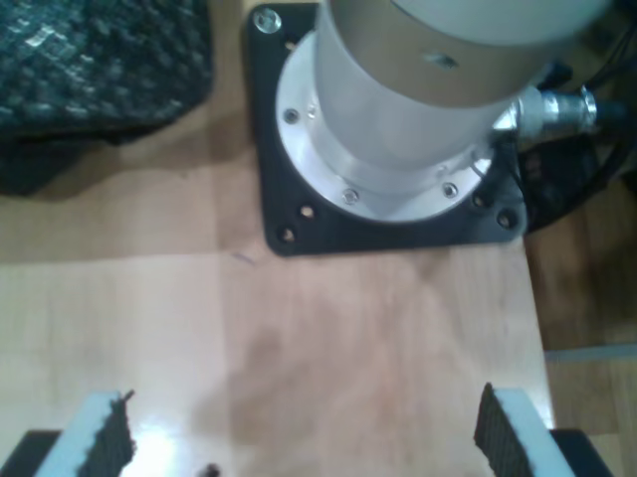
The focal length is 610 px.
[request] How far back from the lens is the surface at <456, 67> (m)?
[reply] 0.181 m.
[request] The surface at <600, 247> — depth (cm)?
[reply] 126.7 cm.
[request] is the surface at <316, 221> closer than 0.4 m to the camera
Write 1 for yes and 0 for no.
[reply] 1
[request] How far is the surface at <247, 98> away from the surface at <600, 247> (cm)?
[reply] 111.9 cm.
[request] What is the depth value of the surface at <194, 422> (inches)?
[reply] 12.0 in.
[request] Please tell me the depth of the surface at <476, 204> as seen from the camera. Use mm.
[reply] 328 mm.
